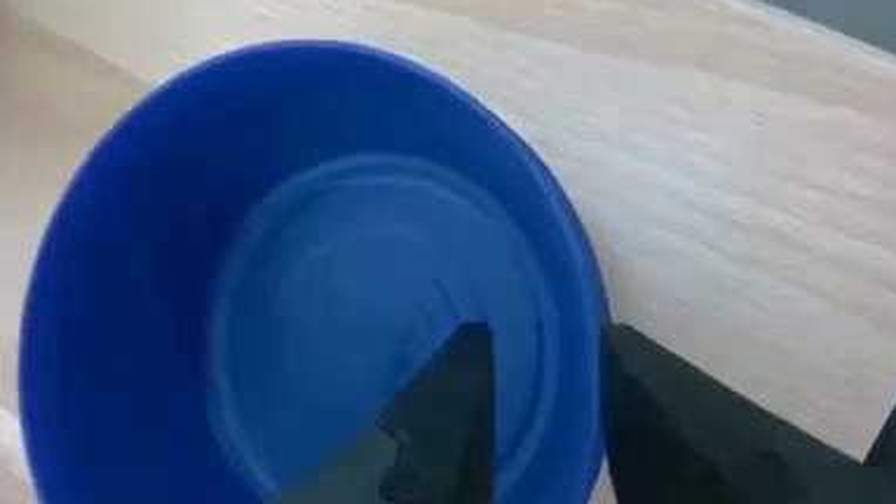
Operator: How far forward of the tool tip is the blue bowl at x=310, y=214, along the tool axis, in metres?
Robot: It's 0.070 metres.
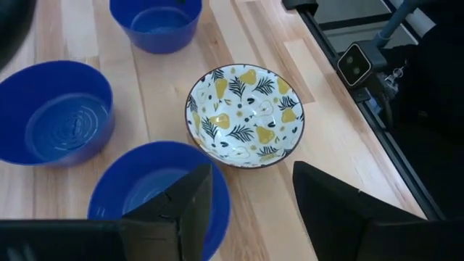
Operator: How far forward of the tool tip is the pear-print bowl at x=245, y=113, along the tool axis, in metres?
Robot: It's 0.182 metres.
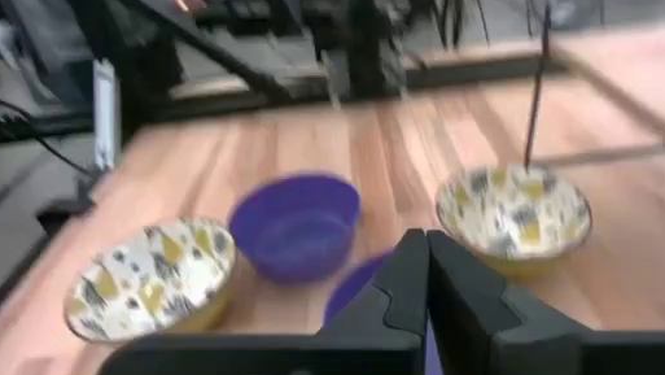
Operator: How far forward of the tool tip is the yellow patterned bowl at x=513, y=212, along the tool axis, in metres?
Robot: It's 0.257 metres.
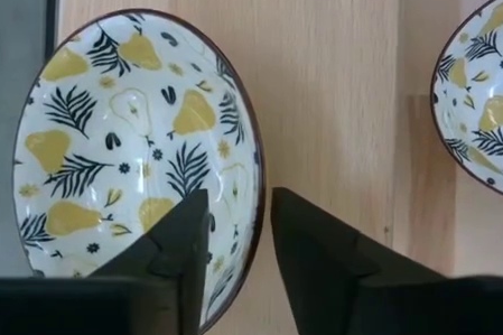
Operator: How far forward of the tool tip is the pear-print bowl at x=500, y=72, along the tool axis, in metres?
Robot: It's 0.130 metres.
